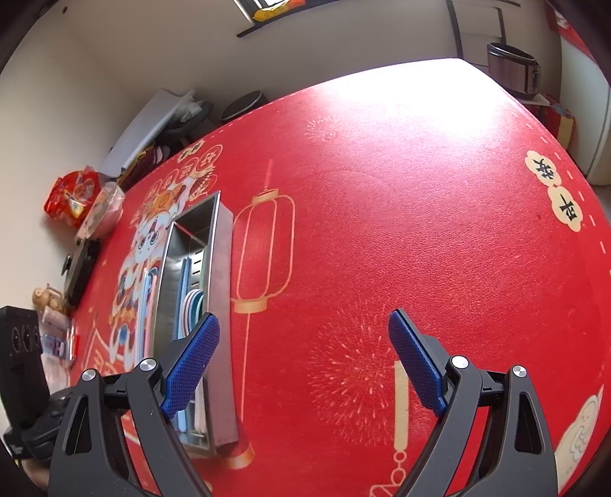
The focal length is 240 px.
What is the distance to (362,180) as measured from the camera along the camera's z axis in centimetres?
23.9

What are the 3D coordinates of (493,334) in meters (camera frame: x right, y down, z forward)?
(0.140, 0.059, 0.122)

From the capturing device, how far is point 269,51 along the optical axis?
812 millimetres

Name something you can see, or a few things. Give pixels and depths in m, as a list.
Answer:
- red tablecloth [420,210]: 0.195 m

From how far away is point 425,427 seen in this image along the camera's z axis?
114 mm

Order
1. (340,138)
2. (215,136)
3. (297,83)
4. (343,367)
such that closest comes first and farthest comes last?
(343,367)
(340,138)
(215,136)
(297,83)

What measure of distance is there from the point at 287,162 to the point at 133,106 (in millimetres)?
1405

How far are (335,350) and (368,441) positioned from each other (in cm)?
8.0

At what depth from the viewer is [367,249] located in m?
0.20

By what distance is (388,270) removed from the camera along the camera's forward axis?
0.604 feet

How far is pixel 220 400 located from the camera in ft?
0.53

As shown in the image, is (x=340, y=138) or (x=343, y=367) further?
(x=340, y=138)

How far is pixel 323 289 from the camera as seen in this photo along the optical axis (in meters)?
0.20

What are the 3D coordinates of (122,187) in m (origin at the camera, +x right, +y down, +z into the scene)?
(-0.772, -0.285, 0.771)

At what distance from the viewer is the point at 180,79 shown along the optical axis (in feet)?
2.92

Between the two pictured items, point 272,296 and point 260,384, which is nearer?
point 260,384

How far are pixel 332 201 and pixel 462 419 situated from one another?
0.23 meters

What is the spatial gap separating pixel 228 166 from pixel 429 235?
0.34m
